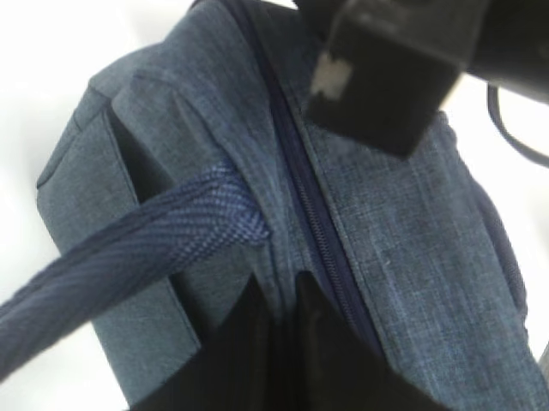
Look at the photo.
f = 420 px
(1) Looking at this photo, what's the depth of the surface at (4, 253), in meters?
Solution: 0.230
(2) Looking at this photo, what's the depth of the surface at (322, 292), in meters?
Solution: 0.103
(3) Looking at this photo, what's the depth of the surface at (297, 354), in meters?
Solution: 0.088
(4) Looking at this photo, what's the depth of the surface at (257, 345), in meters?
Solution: 0.081
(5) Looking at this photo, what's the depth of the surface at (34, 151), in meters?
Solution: 0.241
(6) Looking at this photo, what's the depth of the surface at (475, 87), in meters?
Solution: 0.432
